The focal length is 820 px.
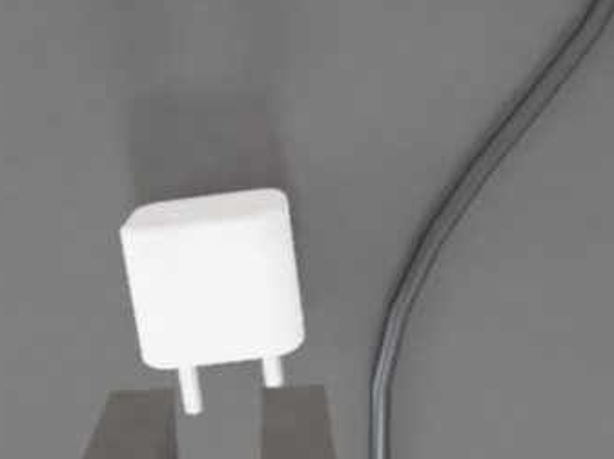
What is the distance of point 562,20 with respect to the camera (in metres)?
0.181

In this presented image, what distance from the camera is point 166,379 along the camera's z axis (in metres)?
0.199

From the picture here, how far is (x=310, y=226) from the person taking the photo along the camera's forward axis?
19.1 centimetres

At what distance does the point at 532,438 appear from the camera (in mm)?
206

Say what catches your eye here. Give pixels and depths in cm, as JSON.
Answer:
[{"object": "plug", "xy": [214, 285], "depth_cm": 16.6}]
